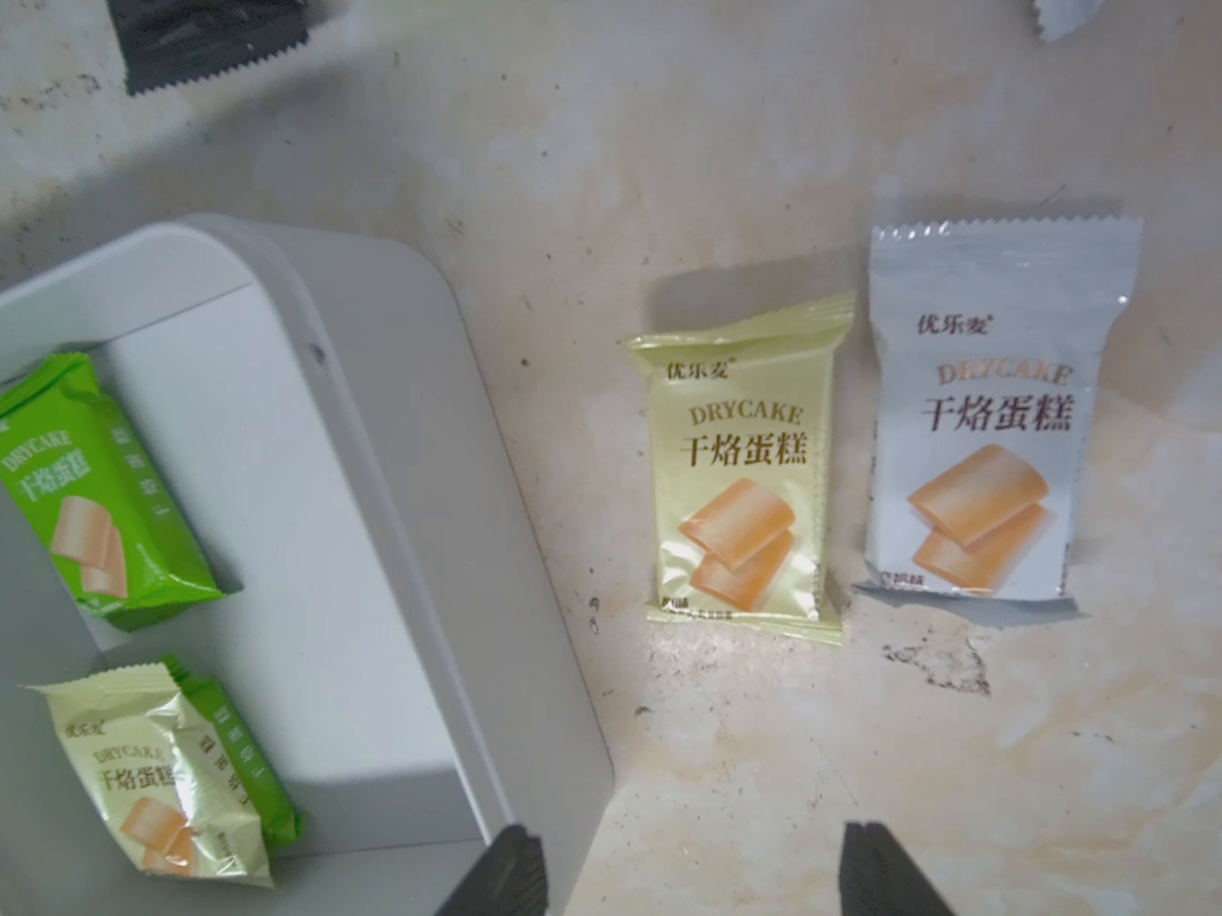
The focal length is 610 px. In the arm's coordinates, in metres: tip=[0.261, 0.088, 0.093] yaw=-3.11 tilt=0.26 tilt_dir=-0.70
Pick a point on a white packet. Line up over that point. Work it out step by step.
White packet: at (998, 303)
Going straight down, the gripper lands at: (750, 612)
Offset right in the picture ~ 0.051 m
Offset up in the picture ~ 0.073 m
Picture right, in the arm's axes = (cos(yaw), sin(yaw)) = (cos(-3.11), sin(-3.11)) = (-1.000, -0.032)
Picture up, in the arm's axes = (-sin(yaw), cos(yaw)) = (0.032, -1.000)
Move = offset right * picture right + offset up * picture up = 0.051 * (-1.000, -0.032) + 0.073 * (0.032, -1.000) = (-0.049, -0.075) m
Target = tip + move = (0.261, 0.088) + (-0.049, -0.075) = (0.212, 0.013) m
Length of the move = sqrt((-0.049)**2 + (-0.075)**2) = 0.090 m
Lined up before moving (within 0.02 m)? 0.090 >= 0.02, so no
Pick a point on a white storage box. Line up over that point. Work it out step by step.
White storage box: at (333, 666)
Going straight down, the gripper lands at: (750, 612)
Offset right in the picture ~ -0.140 m
Offset up in the picture ~ -0.038 m
Picture right, in the arm's axes = (cos(yaw), sin(yaw)) = (cos(-3.11), sin(-3.11)) = (-1.000, -0.032)
Picture up, in the arm's axes = (-sin(yaw), cos(yaw)) = (0.032, -1.000)
Move = offset right * picture right + offset up * picture up = -0.140 * (-1.000, -0.032) + (-0.038) * (0.032, -1.000) = (0.139, 0.042) m
Target = tip + move = (0.261, 0.088) + (0.139, 0.042) = (0.400, 0.130) m
Length of the move = sqrt(0.139**2 + 0.042**2) = 0.145 m
Lined up before moving (within 0.02 m)? 0.145 >= 0.02, so no
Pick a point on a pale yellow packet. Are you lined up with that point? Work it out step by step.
Pale yellow packet: at (147, 752)
Going straight down, the gripper lands at: (750, 612)
Offset right in the picture ~ -0.185 m
Offset up in the picture ~ -0.053 m
Picture right, in the arm's axes = (cos(yaw), sin(yaw)) = (cos(-3.11), sin(-3.11)) = (-1.000, -0.032)
Picture up, in the arm's axes = (-sin(yaw), cos(yaw)) = (0.032, -1.000)
Move = offset right * picture right + offset up * picture up = -0.185 * (-1.000, -0.032) + (-0.053) * (0.032, -1.000) = (0.183, 0.059) m
Target = tip + move = (0.261, 0.088) + (0.183, 0.059) = (0.444, 0.147) m
Length of the move = sqrt(0.183**2 + 0.059**2) = 0.192 m
Lined up (within 0.02 m)? 0.192 >= 0.02, so no
